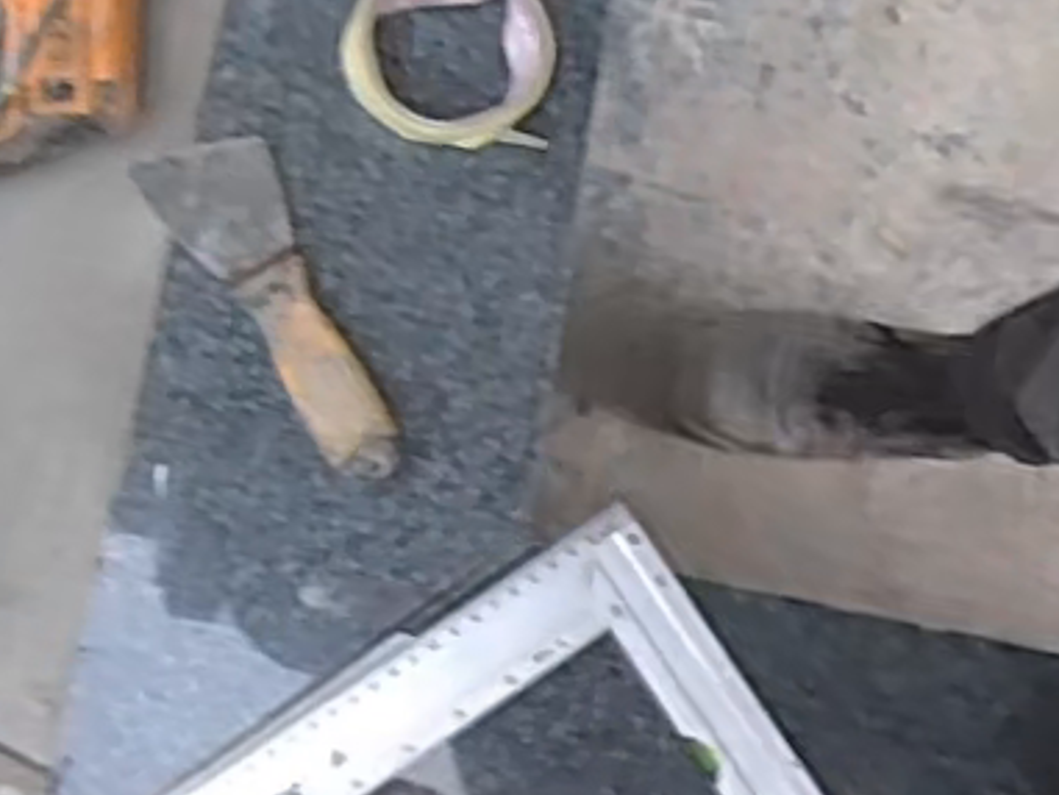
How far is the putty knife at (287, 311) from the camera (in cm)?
68.9
